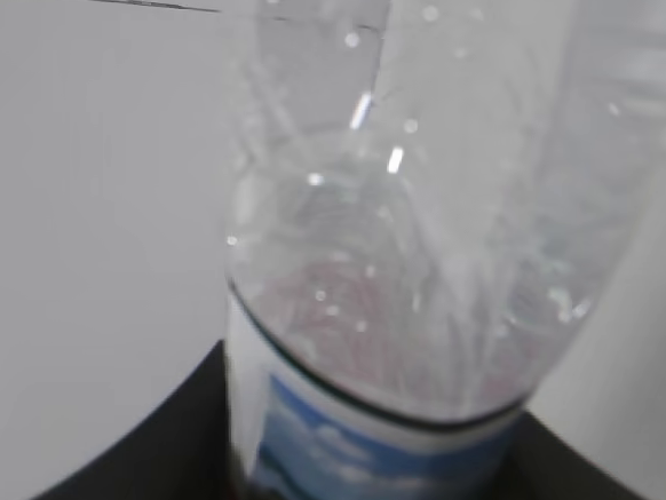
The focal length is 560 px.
<question>depth from camera for pixel [513, 497]
Use a full sentence.</question>
<answer>From the lens, pixel [513, 497] is about 71 millimetres away.</answer>
<question>depth from camera for pixel [491, 483]
Use a full sentence.</question>
<answer>From the lens, pixel [491, 483] is about 76 millimetres away.</answer>
<question>depth from camera for pixel [109, 483]
Use a full sentence.</question>
<answer>From the lens, pixel [109, 483] is about 71 millimetres away.</answer>
<question>depth from camera for pixel [649, 335]
Use a full sentence.</question>
<answer>From the lens, pixel [649, 335] is about 242 millimetres away.</answer>
<question>depth from camera for pixel [173, 465]
Use a full sentence.</question>
<answer>From the lens, pixel [173, 465] is about 76 millimetres away.</answer>
